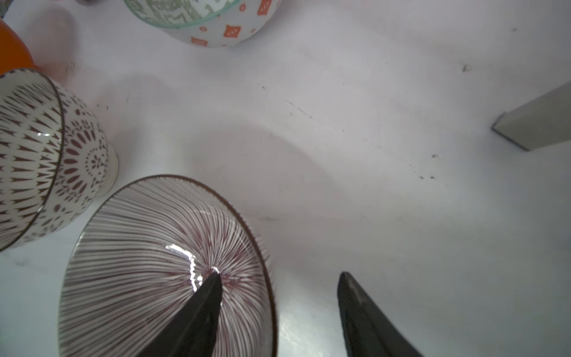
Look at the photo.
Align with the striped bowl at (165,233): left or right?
Left.
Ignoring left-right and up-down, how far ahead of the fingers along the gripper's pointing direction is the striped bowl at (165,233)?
0.038 m.
